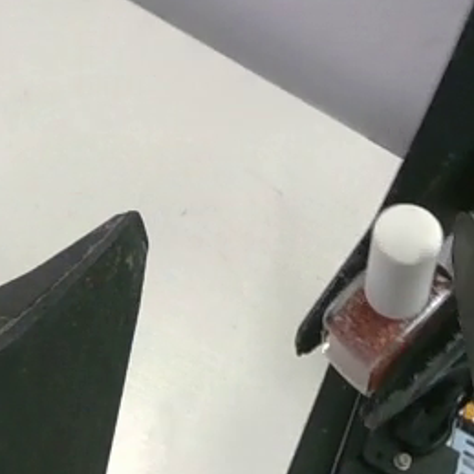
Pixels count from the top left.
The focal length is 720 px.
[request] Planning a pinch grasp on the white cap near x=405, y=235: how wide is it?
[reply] Around 15 millimeters.
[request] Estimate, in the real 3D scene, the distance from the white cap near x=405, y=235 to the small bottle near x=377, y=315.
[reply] Around 31 millimeters.
